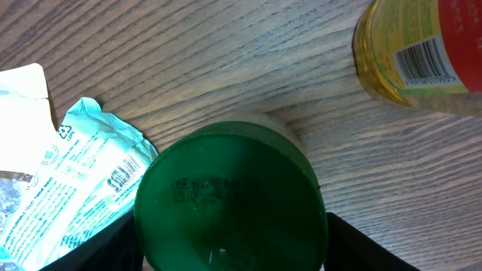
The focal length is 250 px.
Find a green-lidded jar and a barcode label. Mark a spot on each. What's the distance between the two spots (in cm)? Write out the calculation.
Green-lidded jar: at (230, 215), depth ≈ 7.7 cm
Barcode label: at (422, 62), depth ≈ 8.2 cm
Difference across the image ≈ 8.2 cm
Depth difference = 8.2 - 7.7 = 0.5 cm
Total distance = sqrt(difference across the image^2 + depth difference^2) = sqrt(8.2^2 + 0.5^2) = 8.2 cm
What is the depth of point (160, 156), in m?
0.079
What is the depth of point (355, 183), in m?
0.153
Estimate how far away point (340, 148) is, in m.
0.151
